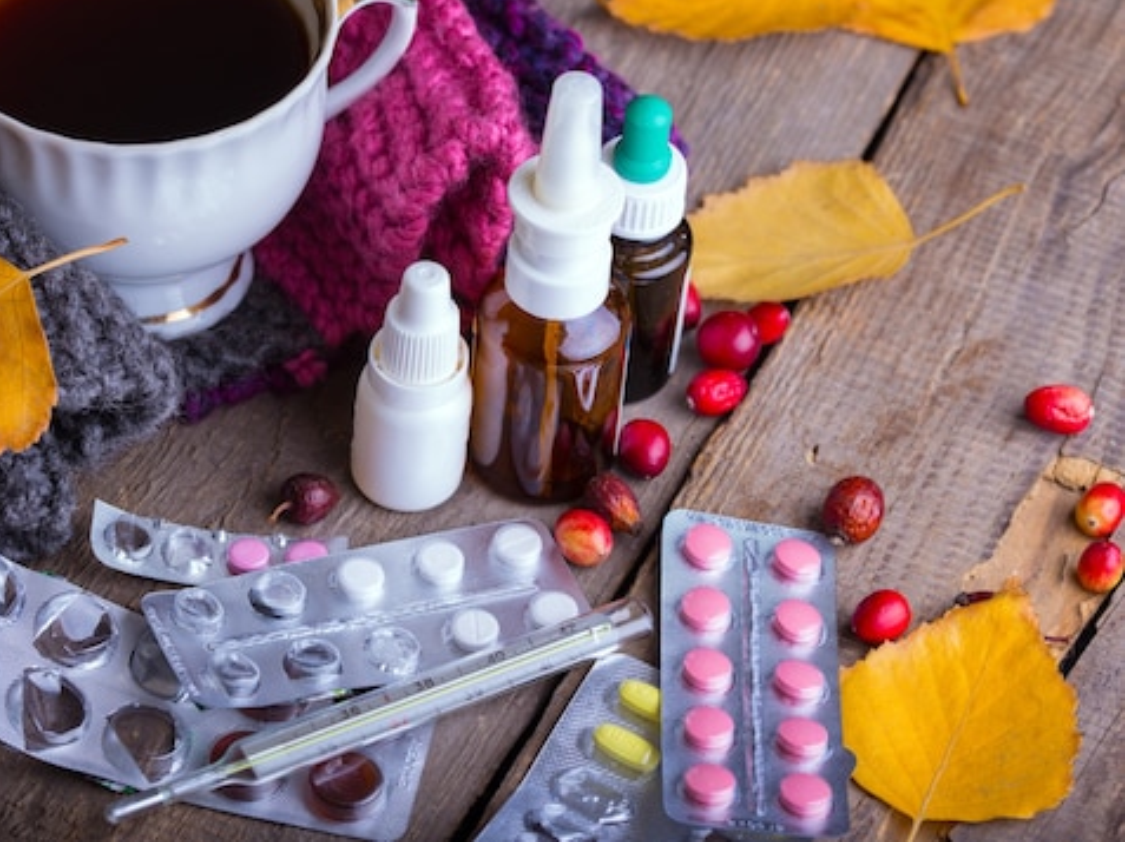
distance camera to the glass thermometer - 62.0 cm
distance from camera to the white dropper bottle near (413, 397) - 64.0 cm
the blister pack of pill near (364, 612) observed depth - 64.0 cm
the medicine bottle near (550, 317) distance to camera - 62.9 cm
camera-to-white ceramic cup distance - 63.4 cm
